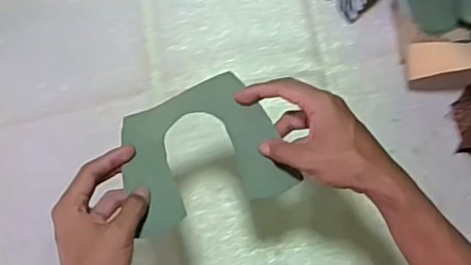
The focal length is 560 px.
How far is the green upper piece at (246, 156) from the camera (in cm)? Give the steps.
Edge pixels: (123, 182), (278, 132)
Real size ≈ 15.4 cm
Size in the image = √((278 − 123)² + (182 − 132)²) = 163 px
Distance = focal length × real size / size in the image = 560 × 15.4 / 163 = 52.9 cm
